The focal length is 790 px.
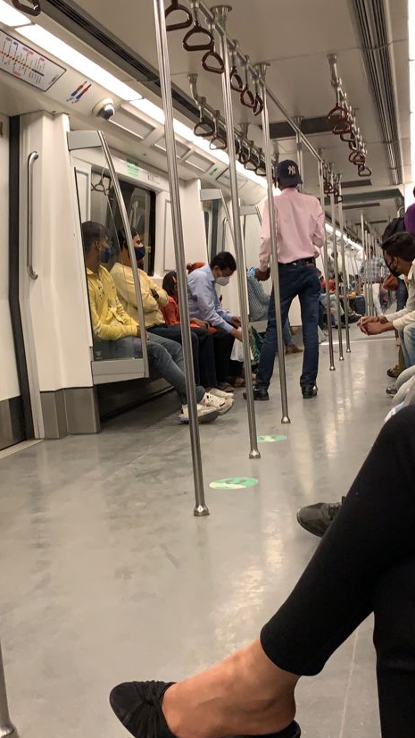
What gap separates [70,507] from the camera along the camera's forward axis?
3497mm

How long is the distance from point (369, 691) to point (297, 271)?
5.15m

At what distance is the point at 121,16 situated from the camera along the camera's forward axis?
4855 millimetres

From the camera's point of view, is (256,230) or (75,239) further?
(256,230)

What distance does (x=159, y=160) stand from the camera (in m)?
8.21

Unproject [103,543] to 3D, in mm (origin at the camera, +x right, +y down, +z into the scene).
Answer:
(-384, 647, 2903)

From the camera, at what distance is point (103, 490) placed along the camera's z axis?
12.4 ft

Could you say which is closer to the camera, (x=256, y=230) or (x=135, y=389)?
(x=135, y=389)

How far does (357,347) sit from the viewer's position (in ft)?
38.1

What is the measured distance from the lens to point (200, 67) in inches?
236

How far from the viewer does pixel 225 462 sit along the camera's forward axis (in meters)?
4.19

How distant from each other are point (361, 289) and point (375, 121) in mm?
17038

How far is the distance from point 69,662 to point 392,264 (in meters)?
4.42

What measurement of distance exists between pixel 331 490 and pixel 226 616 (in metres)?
1.35

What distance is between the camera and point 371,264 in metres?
21.2

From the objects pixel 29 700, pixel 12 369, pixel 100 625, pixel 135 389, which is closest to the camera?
pixel 29 700

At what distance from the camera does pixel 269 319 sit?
20.9 feet

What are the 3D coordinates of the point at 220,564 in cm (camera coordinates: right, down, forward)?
(4, 64, 256)

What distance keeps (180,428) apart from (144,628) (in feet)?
12.0

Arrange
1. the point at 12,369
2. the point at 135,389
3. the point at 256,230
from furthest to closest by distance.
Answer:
the point at 256,230 → the point at 135,389 → the point at 12,369

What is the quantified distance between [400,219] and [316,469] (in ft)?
13.6

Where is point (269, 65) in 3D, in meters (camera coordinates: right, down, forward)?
(0.47, -2.29, 6.05)

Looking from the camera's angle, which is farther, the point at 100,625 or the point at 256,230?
the point at 256,230
